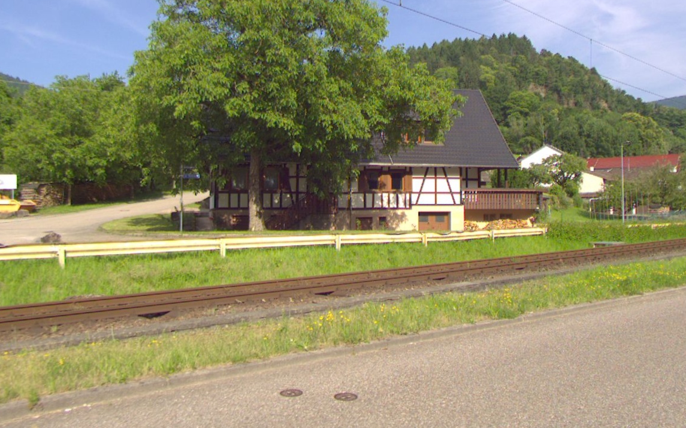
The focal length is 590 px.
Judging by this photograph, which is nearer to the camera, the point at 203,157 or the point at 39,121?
the point at 203,157

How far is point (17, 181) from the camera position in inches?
1789

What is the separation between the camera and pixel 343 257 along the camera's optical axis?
1734 cm

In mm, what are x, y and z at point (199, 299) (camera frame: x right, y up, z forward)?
(-2160, -1234, 8924)

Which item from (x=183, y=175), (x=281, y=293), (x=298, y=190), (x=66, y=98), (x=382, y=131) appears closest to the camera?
(x=281, y=293)

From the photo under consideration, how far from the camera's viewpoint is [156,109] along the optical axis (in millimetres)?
23287

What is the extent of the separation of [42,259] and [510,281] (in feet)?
32.9

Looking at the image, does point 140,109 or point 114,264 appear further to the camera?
point 140,109

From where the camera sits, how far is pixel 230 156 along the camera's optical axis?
90.9ft

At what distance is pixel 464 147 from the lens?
37.0m

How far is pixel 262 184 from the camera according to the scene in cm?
3351

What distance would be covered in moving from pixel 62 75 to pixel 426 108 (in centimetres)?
3511

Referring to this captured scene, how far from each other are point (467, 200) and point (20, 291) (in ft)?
95.0

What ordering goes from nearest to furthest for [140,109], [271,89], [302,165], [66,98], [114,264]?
[114,264] → [271,89] → [140,109] → [302,165] → [66,98]

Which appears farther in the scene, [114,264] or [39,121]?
[39,121]

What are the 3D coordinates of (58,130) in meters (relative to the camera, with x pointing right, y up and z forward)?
(-21.77, 6.13, 44.52)

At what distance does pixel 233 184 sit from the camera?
33418mm

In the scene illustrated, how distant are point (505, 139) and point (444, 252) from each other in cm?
2019

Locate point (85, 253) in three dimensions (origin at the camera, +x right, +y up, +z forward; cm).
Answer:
(-581, -86, 1322)

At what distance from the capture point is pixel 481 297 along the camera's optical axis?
29.7 ft

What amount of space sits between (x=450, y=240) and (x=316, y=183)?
560 inches

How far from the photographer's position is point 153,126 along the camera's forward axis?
888 inches

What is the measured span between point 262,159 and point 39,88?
30801 millimetres
